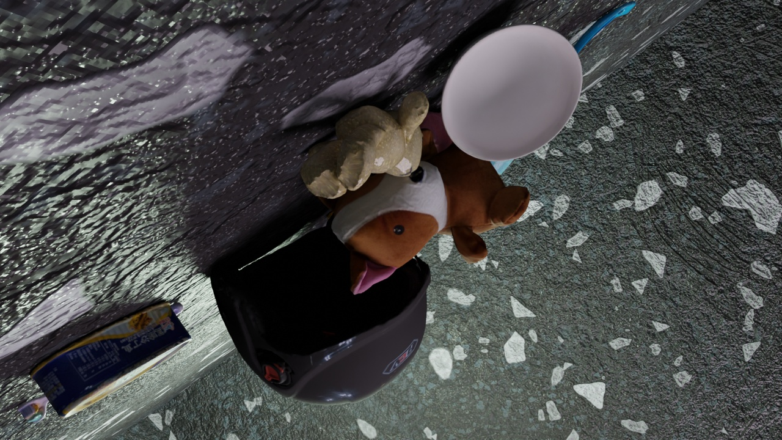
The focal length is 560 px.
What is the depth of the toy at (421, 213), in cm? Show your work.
Edge pixels: (344, 244), (524, 186)
True size parallel to the image plane ≈ 17.9 cm
Size in pixels = √((524 - 344)² + (244 - 186)²) = 189 px
Distance from the camera = focal length × true size / size in pixels = 560 × 17.9 / 189 = 53.0 cm
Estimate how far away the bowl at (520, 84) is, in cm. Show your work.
Edge pixels: (442, 92), (581, 92)
True size parallel to the image plane ≈ 11.8 cm
Size in pixels = 581 - 442 = 139 px
Distance from the camera = focal length × true size / size in pixels = 560 × 11.8 / 139 = 47.5 cm
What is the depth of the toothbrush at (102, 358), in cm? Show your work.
Edge pixels: (18, 409), (179, 320)
True size parallel to the image plane ≈ 19.9 cm
Size in pixels = √((179 - 18)² + (409 - 320)²) = 184 px
Distance from the camera = focal length × true size / size in pixels = 560 × 19.9 / 184 = 60.6 cm
